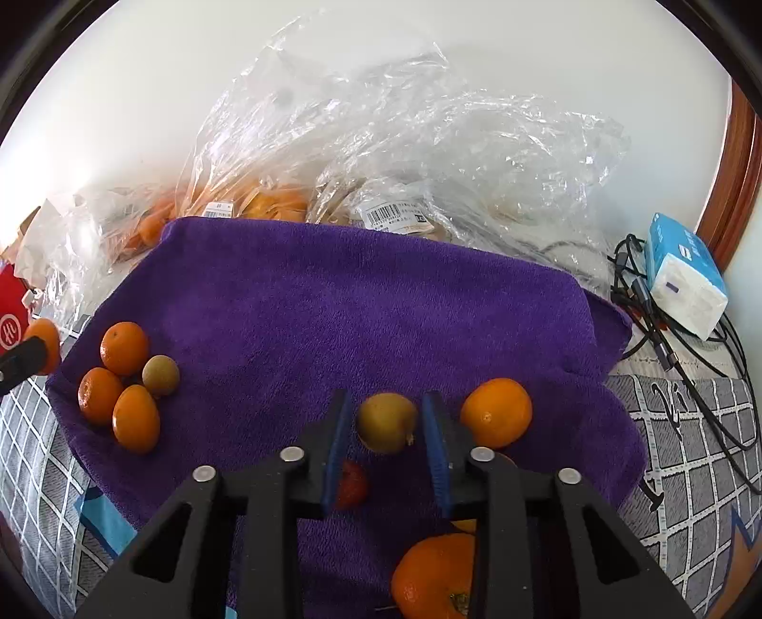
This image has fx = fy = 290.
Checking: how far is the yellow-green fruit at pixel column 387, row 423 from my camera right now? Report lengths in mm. About 104 millimetres.
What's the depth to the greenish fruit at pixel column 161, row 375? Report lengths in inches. About 5.2 inches.
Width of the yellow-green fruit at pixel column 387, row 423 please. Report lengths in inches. About 0.9 inches.
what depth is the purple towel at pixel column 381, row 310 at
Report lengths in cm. About 18.1 centimetres.
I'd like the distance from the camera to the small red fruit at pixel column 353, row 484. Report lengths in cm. About 10.3 centimetres.
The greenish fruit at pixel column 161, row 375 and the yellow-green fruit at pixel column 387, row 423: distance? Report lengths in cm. About 13.4 centimetres.
